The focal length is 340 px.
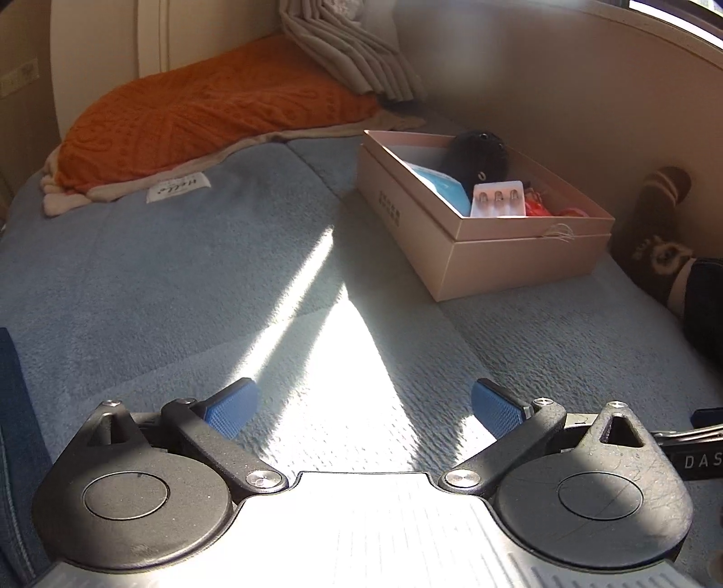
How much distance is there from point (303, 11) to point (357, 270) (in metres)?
0.59

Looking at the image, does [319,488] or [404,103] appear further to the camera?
[404,103]

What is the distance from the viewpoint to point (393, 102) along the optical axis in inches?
23.45

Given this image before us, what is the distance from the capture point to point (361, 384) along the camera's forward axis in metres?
0.20

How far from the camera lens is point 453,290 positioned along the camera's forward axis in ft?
0.79

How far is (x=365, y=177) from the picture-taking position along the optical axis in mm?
342

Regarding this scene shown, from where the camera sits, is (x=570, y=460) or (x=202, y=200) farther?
(x=202, y=200)

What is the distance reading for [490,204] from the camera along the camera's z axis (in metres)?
0.27

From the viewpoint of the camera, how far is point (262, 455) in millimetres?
154

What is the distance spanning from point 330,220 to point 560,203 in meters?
0.25

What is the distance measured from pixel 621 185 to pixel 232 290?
0.54 meters

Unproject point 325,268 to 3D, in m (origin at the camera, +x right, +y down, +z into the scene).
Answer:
(-0.030, -0.024, 0.271)

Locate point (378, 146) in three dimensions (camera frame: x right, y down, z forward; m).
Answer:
(0.015, -0.145, 0.301)

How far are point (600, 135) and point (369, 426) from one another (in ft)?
1.73

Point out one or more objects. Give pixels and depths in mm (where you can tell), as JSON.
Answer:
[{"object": "blue blanket", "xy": [181, 281], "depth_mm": 247}, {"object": "white blister pack", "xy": [499, 199], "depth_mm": 266}, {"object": "pink cardboard box", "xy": [520, 267], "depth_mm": 247}, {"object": "grey folded blanket", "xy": [353, 50], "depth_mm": 514}, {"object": "light blue pack", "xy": [445, 188]}, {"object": "orange pillow", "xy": [204, 118], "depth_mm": 439}]

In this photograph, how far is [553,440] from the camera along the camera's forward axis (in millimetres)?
80

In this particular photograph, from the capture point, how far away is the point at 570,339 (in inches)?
8.75

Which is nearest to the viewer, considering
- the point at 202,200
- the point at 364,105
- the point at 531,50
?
the point at 202,200
